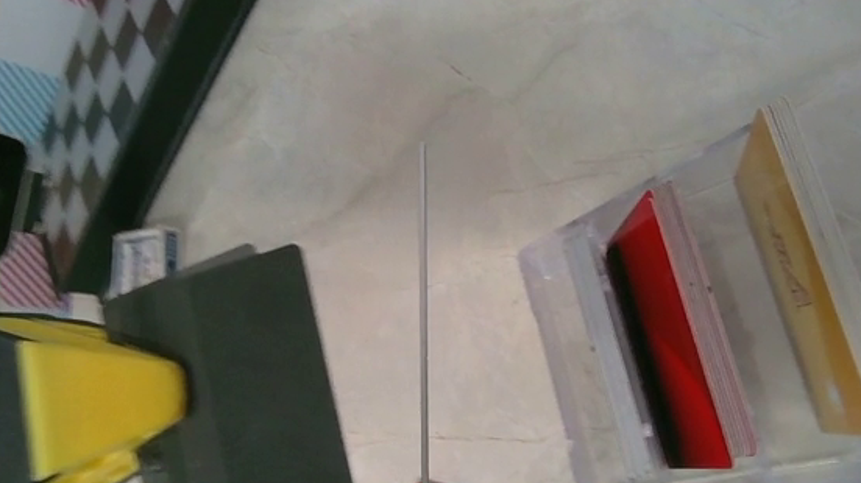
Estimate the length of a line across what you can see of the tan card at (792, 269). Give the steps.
Actual size ~ 8.4 cm
Opposite edges: (747, 144), (853, 434)
Apparent size = sqrt((853 - 747)**2 + (434 - 144)**2) = 309 px
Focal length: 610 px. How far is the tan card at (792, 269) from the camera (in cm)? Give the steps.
Depth = focal length * actual size / apparent size = 610 * 8.4 / 309 = 16.6 cm
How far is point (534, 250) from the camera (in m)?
0.259
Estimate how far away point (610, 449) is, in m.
0.259
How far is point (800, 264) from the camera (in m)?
0.158
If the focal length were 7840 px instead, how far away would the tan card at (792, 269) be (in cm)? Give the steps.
Depth = focal length * actual size / apparent size = 7840 * 8.4 / 309 = 213.1 cm
